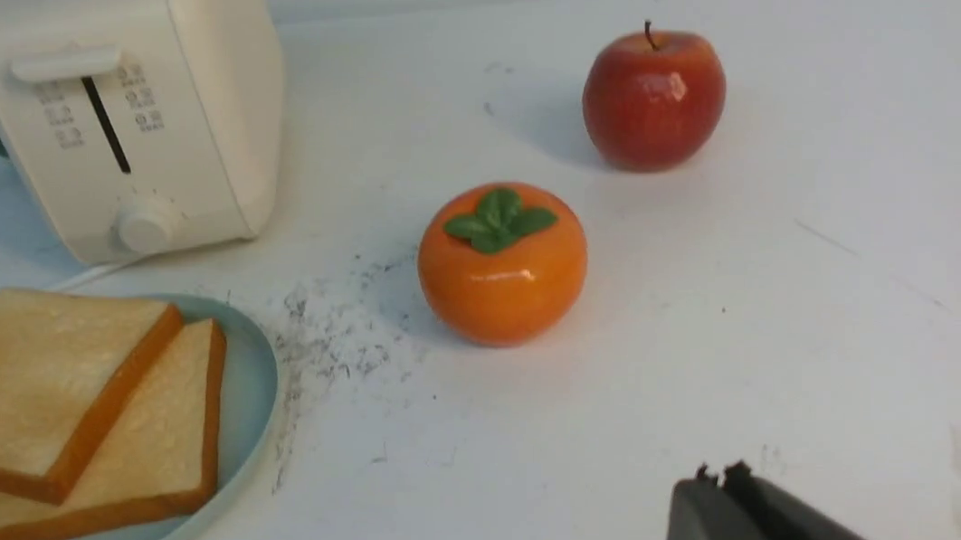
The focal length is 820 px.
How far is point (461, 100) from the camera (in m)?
0.61
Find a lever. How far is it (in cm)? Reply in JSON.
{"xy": [65, 65], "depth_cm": 40.1}
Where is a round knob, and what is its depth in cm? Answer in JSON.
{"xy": [147, 227], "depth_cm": 45.7}
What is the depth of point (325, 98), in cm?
65.4
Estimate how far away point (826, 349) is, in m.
0.37
